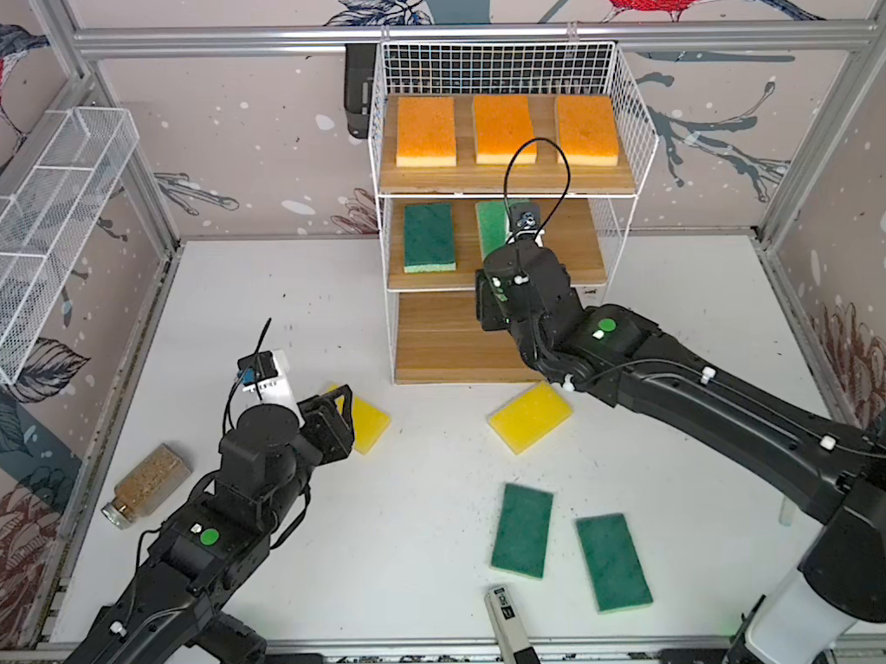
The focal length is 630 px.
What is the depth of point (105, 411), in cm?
104.8
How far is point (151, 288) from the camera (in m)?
1.22
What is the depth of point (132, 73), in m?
1.01
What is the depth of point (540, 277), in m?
0.57
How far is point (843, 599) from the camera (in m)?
0.47
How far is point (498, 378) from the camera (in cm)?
101.5
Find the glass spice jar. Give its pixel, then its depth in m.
(158, 476), 0.878 m
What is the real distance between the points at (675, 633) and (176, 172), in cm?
108.3
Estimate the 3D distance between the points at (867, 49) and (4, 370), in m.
1.22
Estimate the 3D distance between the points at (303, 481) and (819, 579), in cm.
46.1
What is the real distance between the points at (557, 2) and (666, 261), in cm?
52.4
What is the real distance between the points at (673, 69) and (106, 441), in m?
1.10
